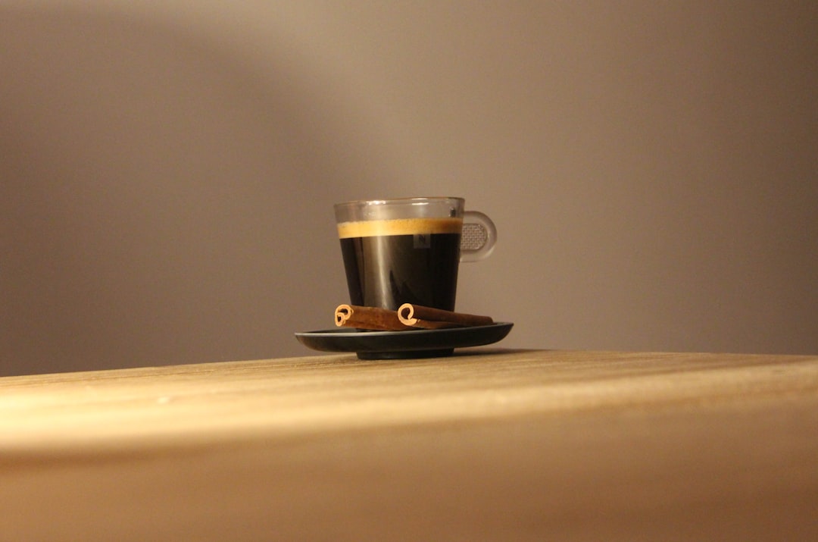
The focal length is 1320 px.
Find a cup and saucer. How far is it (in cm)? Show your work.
Pixel: (408, 273)
Endpoints: (364, 358), (448, 197)
Size in the image = √((448 - 364)² + (358 - 197)²) = 182 px
Real size ≈ 10.8 cm
Distance from the camera = focal length × real size / size in the image = 1320 × 10.8 / 182 = 78.3 cm
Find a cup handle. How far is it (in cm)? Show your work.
Pixel: (477, 236)
Endpoints: (474, 261), (479, 212)
Size in the image = √((479 - 474)² + (261 - 212)²) = 49 px
Real size ≈ 3.3 cm
Distance from the camera = focal length × real size / size in the image = 1320 × 3.3 / 49 = 88.9 cm
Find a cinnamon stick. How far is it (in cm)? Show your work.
Pixel: (438, 317)
Endpoints: (398, 314), (493, 323)
Size in the image = √((493 - 398)² + (323 - 314)²) = 95 px
Real size ≈ 5.5 cm
Distance from the camera = focal length × real size / size in the image = 1320 × 5.5 / 95 = 76.4 cm
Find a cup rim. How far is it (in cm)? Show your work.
Pixel: (401, 201)
Endpoints: (334, 205), (464, 198)
Size in the image = √((464 - 334)² + (205 - 198)²) = 130 px
Real size ≈ 7.8 cm
Distance from the camera = focal length × real size / size in the image = 1320 × 7.8 / 130 = 79.2 cm
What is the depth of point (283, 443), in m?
0.477
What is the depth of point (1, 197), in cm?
116.9
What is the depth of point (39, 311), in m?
1.177
